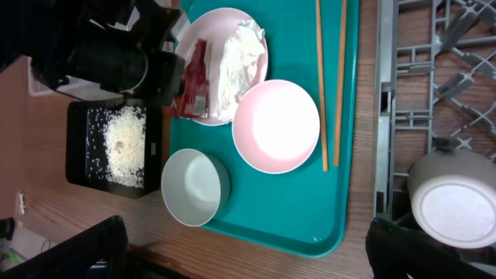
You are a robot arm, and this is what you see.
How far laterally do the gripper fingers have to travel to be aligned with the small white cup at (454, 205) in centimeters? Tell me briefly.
About 15cm to the right.
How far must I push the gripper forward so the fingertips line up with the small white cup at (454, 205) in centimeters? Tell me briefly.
About 8cm.
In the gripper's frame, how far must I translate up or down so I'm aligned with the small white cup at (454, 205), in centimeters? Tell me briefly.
Move the gripper 5cm down.
